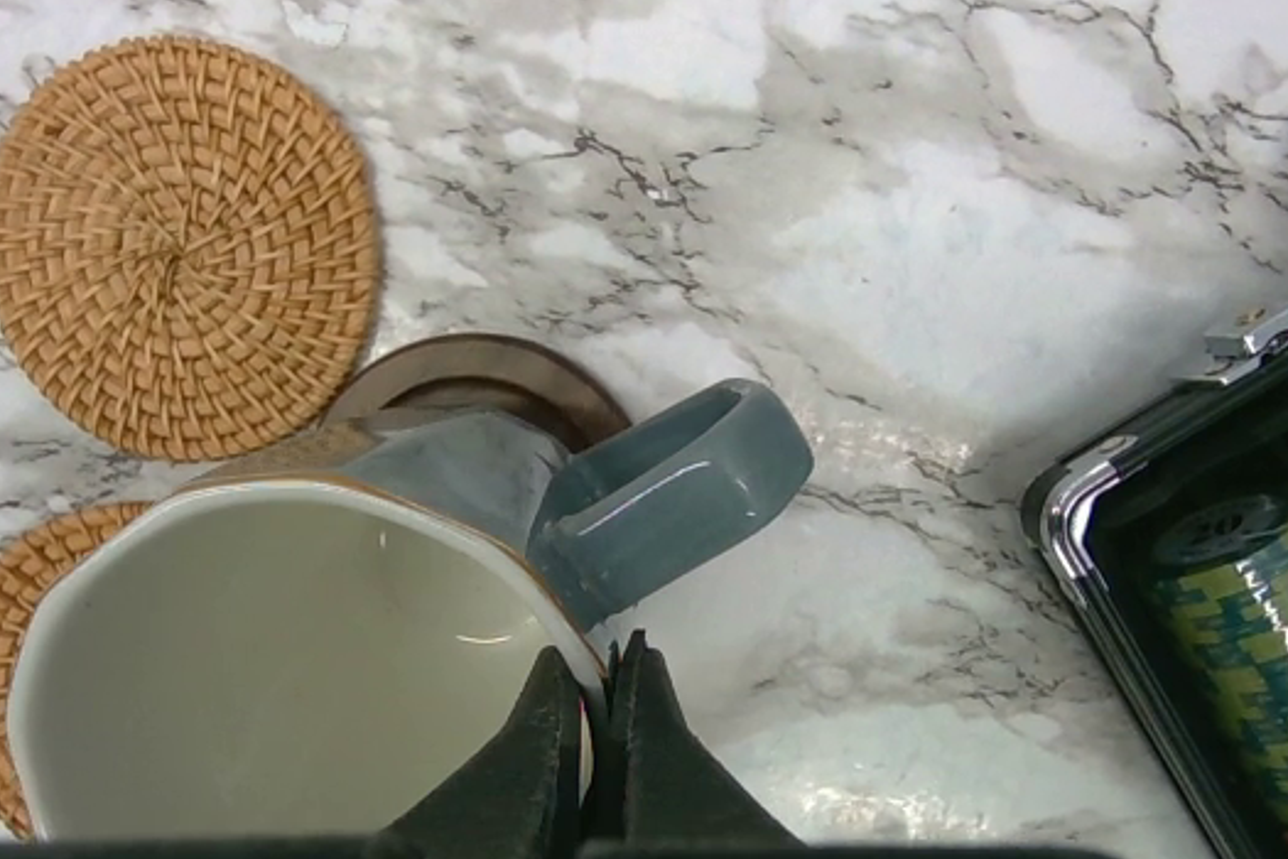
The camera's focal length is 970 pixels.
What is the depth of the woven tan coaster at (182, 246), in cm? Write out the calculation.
Actual size ≈ 9.9 cm
Edge pixels: (181, 38), (181, 460)
Size in pixels = 460 - 38 = 422 px
Depth = focal length · actual size / size in pixels = 970 · 9.9 / 422 = 22.8 cm
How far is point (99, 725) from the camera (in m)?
0.135
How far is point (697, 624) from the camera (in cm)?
24.6
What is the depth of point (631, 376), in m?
0.236
